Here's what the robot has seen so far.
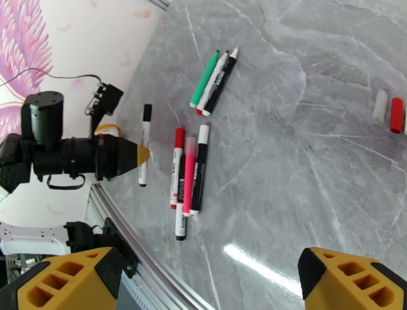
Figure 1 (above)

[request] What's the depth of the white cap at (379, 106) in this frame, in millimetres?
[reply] 178
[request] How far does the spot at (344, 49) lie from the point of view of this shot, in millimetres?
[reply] 221
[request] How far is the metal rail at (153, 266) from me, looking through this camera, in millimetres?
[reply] 390
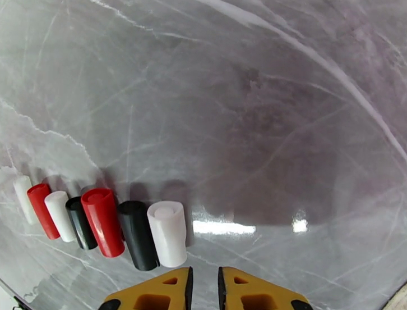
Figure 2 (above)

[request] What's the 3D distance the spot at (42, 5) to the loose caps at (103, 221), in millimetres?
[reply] 130
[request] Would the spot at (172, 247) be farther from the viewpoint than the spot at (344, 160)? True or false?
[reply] True.
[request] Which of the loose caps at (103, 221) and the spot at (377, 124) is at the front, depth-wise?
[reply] spot at (377, 124)
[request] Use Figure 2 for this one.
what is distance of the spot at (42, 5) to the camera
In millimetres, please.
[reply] 89
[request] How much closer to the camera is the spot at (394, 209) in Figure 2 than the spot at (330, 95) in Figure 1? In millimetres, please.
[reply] 149
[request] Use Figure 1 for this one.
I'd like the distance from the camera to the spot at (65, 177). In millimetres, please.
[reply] 625
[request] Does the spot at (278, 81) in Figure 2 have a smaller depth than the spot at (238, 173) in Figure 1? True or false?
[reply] True.
